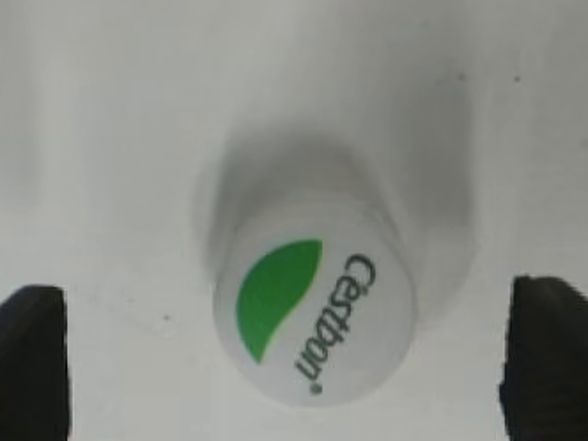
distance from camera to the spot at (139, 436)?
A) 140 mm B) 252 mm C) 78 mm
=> A) 140 mm
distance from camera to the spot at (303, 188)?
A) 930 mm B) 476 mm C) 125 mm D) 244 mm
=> C) 125 mm
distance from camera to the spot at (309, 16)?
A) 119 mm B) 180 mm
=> A) 119 mm
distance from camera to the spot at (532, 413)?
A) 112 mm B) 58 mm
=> A) 112 mm
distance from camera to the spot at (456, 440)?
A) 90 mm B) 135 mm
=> B) 135 mm
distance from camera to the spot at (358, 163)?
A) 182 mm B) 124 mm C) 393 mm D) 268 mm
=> B) 124 mm
